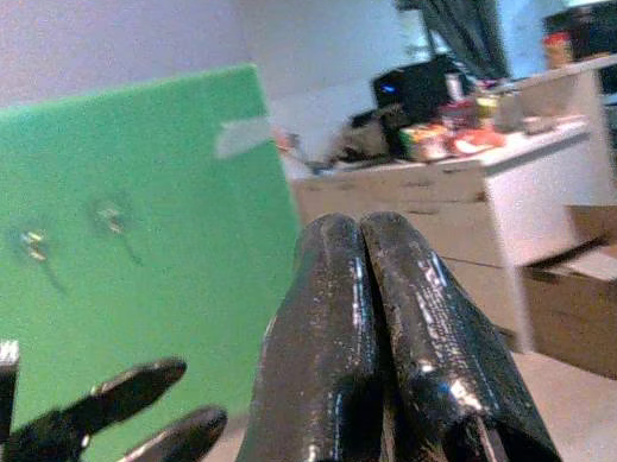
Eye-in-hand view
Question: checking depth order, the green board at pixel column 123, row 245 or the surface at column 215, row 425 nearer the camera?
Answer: The surface at column 215, row 425, it seems.

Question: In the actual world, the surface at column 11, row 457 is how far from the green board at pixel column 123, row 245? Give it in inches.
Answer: roughly 16.1 in

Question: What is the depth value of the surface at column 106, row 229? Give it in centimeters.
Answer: 61.8 cm.

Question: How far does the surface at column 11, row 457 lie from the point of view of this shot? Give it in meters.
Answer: 0.237 m, roughly.

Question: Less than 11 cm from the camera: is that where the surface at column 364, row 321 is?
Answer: Yep

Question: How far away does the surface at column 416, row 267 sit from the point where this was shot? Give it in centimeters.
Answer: The depth is 7.4 cm.

